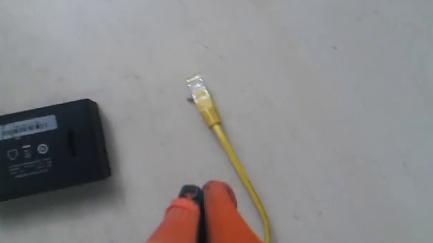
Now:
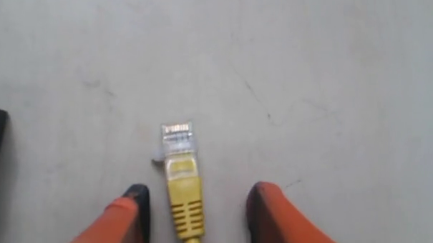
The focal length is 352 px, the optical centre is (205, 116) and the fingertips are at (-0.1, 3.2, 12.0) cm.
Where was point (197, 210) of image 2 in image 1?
[213, 111]
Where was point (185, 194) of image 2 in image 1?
[205, 106]
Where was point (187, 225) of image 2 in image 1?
[211, 118]
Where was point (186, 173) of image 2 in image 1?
[203, 96]
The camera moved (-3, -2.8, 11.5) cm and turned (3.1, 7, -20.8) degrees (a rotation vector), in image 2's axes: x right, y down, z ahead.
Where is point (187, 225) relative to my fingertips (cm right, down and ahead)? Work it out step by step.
In image 1: (211, 118)
Lens distortion: small
With the camera's turn undone = (211, 118) rotated by (-3.1, -7, 20.8) degrees = (164, 131)
Parallax in y = 131 - 225 = -94 px
Pixels from centre = 131 - 116 = 15 px
Depth = (focal length × move down - pixels from centre × move ahead) / parallax = (352 × (-2.8) - 15 × 11.5) / (-94) = (-985.6 - 172.5) / (-94) = -1158.1 / (-94) = 12.3 cm
Right of the camera = (x - centre x) × depth / focal length = (187 - 205) × 12.3 / 352 = -0.6 cm
Down from the camera = (y - centre y) × depth / focal length = (225 - 116) × 12.3 / 352 = 3.8 cm
From the fingertips = (right, down, depth) - fingertips = (-0.6, 3.8, 12.3) - (-0.1, 3.2, 12.0) = (-0.5, 0.6, 0.3) cm
Between the fingers? yes
